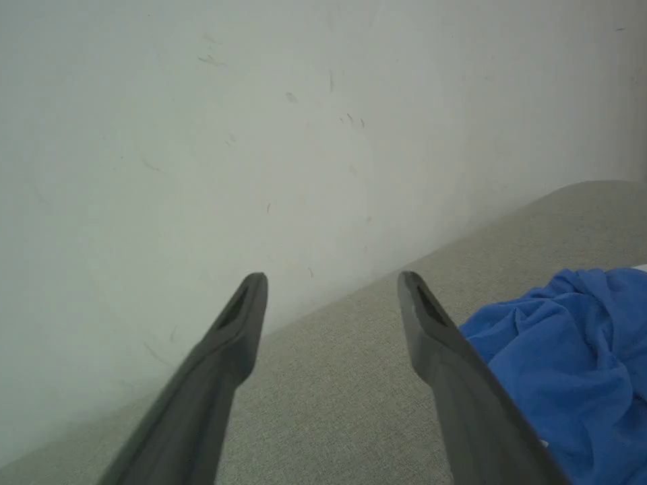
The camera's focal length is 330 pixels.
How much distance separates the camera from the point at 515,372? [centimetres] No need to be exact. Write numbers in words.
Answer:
Nineteen centimetres.
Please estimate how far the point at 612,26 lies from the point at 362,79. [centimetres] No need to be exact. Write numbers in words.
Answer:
Fifty-six centimetres.
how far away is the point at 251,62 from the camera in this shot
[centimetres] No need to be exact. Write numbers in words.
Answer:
Forty centimetres.
